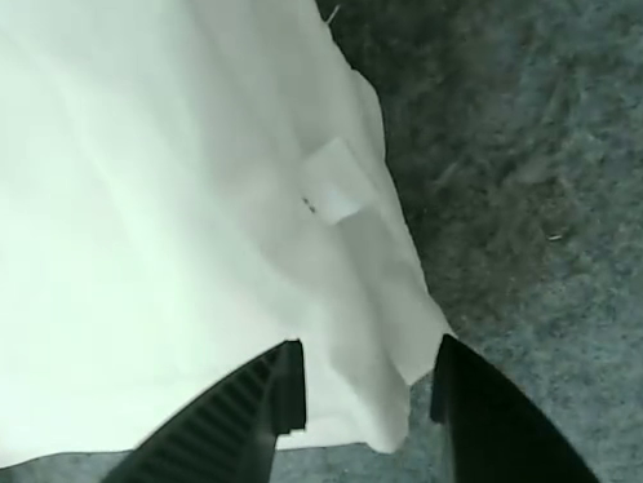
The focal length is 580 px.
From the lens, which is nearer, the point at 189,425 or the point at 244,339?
the point at 189,425

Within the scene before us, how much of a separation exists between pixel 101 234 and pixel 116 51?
5.2cm

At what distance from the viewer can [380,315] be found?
165 mm

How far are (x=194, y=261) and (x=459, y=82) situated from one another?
0.087 m

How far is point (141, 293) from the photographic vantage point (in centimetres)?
17.7

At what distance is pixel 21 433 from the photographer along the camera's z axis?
0.672ft

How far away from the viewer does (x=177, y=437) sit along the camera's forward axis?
100mm

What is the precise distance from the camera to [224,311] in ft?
0.573

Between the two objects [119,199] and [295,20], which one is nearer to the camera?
[295,20]

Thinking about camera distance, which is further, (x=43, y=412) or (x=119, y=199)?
(x=43, y=412)

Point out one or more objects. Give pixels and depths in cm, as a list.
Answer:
- white shirt (120, 184): 15.8 cm

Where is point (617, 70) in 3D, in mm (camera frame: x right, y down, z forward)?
(76, -44, 149)

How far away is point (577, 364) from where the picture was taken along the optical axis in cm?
19.6

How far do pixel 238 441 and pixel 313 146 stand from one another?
0.080 m

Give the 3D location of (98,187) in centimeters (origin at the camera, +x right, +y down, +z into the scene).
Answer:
(-6.0, -1.4, 16.0)

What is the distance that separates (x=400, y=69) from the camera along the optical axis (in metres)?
0.149

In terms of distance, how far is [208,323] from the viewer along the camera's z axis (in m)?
0.177

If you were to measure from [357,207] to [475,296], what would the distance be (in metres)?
0.053
